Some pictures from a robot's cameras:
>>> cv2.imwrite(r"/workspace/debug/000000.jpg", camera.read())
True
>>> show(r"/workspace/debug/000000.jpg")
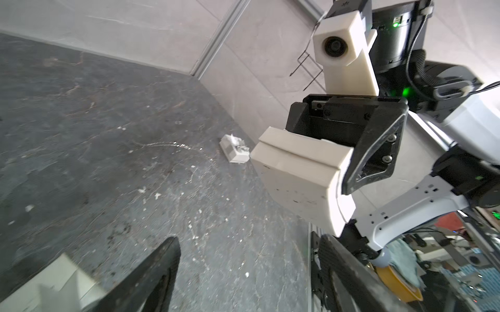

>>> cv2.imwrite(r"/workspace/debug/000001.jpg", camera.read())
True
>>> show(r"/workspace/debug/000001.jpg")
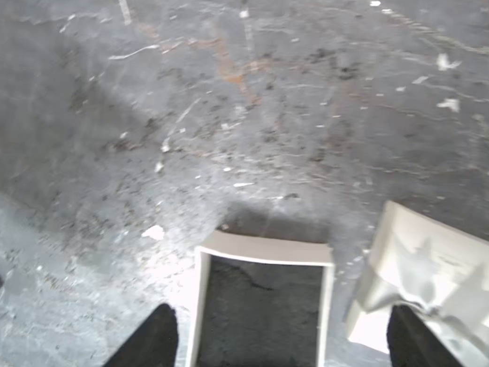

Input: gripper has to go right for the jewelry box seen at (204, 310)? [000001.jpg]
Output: No
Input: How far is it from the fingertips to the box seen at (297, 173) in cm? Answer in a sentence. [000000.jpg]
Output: From the fingertips, the distance to the box seen at (297, 173) comes to 5.4 centimeters.
